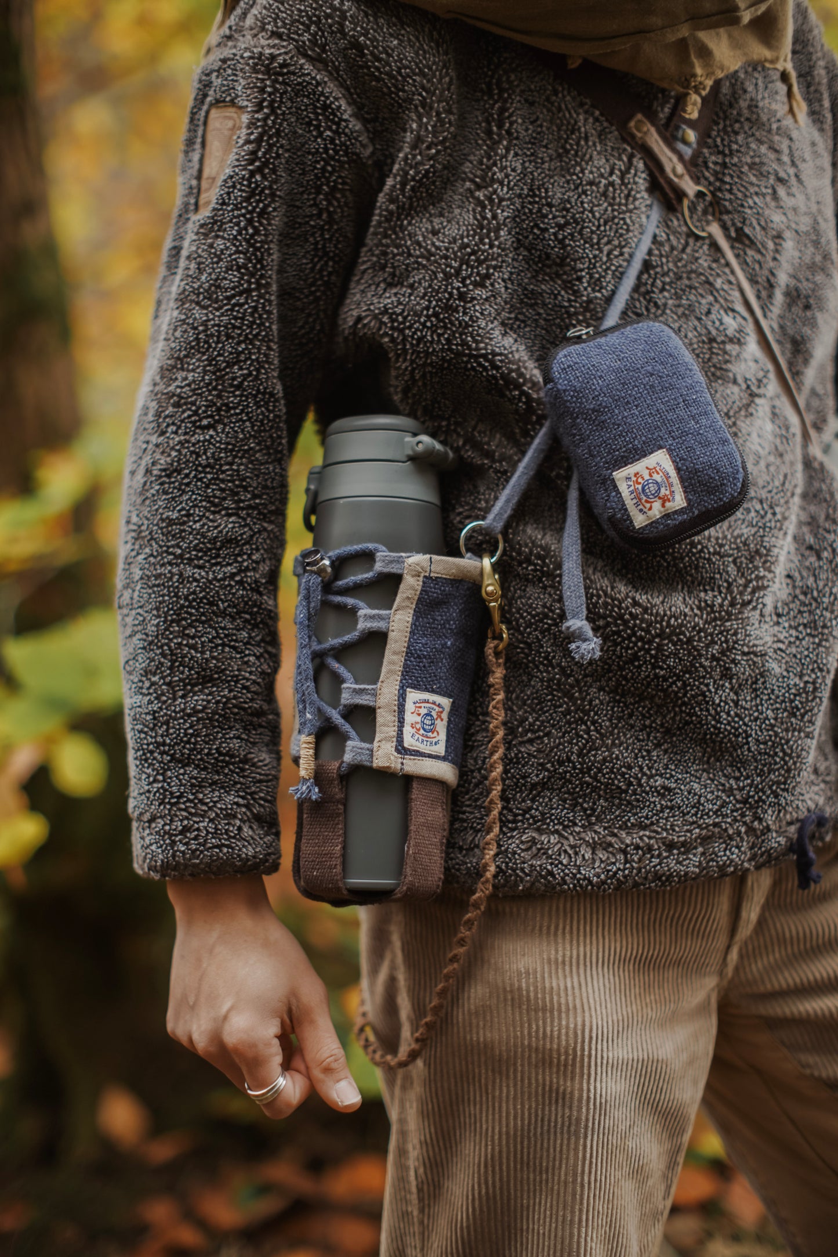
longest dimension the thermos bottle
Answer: 0.266 m.
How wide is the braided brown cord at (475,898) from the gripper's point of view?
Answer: It measures about 0.009 m.
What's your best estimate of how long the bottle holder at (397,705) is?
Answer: Somewhere around 0.192 m.
